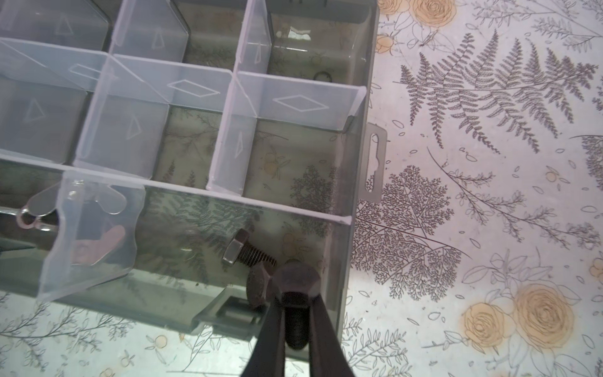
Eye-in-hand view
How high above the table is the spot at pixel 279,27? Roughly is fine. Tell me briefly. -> Relative to the table, the height of the spot at pixel 279,27 is 2 centimeters.
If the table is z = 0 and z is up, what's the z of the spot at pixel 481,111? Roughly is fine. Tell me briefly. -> Measured up from the table, the spot at pixel 481,111 is at 0 centimeters.
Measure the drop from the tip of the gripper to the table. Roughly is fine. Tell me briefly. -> The fingertips are 6 centimeters off the table.
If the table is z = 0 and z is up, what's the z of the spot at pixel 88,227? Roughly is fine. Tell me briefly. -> The spot at pixel 88,227 is 4 centimeters above the table.
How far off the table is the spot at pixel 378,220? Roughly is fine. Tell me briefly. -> Relative to the table, the height of the spot at pixel 378,220 is 0 centimeters.
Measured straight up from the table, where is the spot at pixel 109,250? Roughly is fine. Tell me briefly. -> The spot at pixel 109,250 is 3 centimeters above the table.
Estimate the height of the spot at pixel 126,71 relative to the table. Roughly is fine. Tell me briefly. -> Relative to the table, the height of the spot at pixel 126,71 is 5 centimeters.
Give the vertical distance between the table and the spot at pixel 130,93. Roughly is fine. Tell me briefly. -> Relative to the table, the height of the spot at pixel 130,93 is 4 centimeters.
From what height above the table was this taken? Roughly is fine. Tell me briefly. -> The camera is 16 centimeters above the table.
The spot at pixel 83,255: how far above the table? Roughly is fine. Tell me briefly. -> The spot at pixel 83,255 is 4 centimeters above the table.
